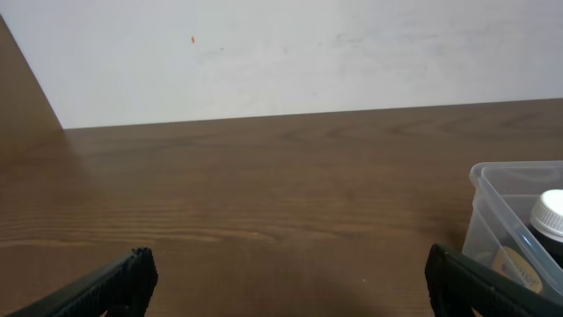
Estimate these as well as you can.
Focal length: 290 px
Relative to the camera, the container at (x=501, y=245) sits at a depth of 210 millimetres.
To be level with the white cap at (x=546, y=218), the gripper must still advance 73 millimetres.
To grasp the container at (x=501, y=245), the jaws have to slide right.
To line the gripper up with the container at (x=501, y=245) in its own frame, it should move 162 millimetres to the right and 78 millimetres down.
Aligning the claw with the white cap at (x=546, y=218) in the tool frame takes 166 millimetres to the right and 40 millimetres down.
